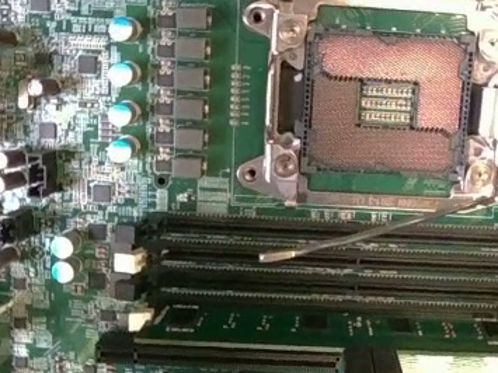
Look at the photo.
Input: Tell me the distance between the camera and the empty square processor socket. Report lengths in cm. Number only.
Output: 19.9
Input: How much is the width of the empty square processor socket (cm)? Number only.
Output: 5.8
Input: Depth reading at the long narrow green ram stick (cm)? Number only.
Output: 19.1
